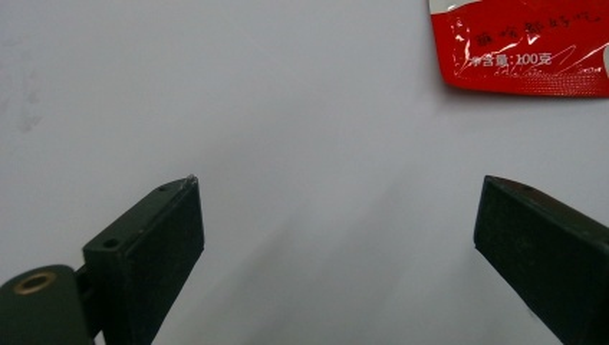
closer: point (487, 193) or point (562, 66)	point (487, 193)
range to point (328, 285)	12.3 centimeters
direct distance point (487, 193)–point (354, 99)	9.5 centimeters
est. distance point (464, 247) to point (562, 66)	10.5 centimeters
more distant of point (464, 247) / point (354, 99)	point (354, 99)
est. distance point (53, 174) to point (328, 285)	15.4 centimeters
